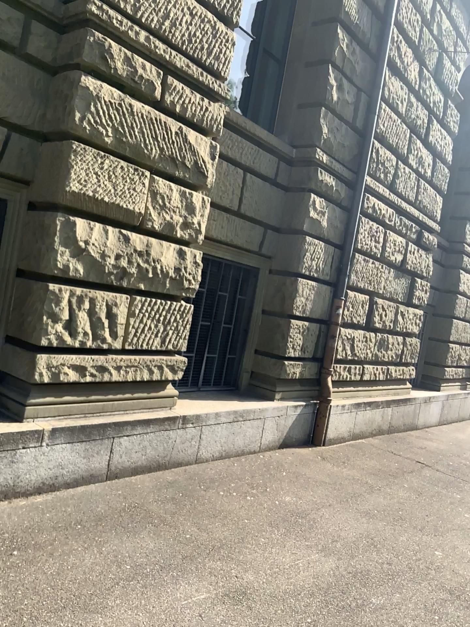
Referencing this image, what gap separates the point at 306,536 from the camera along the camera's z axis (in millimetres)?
3988

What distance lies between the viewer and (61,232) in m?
3.81

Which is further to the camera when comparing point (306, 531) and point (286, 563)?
point (306, 531)

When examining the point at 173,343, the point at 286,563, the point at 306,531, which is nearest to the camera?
the point at 286,563

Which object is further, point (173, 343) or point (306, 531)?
point (173, 343)

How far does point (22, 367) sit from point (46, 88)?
2.07m

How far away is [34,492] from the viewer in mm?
3729

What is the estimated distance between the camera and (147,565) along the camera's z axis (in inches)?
121

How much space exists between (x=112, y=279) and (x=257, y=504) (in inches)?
86.6

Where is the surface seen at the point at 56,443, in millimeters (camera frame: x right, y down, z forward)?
(-1290, 990, 3807)

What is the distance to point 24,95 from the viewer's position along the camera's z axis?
12.4ft

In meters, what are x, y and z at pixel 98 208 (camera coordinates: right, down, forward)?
(-1.03, -0.74, 3.95)

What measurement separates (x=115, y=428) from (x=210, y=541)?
48.1 inches

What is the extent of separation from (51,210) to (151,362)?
1.54 m

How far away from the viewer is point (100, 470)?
4.16 m

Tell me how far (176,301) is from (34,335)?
1328 mm

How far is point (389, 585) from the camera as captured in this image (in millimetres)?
3484

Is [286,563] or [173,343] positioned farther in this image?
[173,343]

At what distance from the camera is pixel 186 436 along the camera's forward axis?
15.9 ft

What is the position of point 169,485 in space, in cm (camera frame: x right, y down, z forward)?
(-54, 147, 434)

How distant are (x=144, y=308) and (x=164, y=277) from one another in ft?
1.11

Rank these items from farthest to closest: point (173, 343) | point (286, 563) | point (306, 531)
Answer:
point (173, 343)
point (306, 531)
point (286, 563)

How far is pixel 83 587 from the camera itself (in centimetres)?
274
